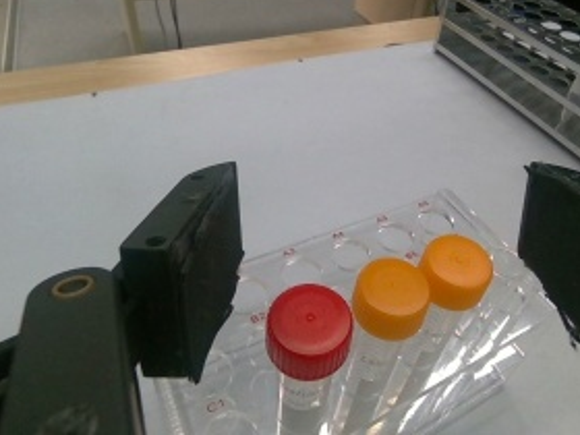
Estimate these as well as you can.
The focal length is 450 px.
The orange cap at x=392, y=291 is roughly 20 millimeters across.
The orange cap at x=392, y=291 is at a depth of 121 millimeters.
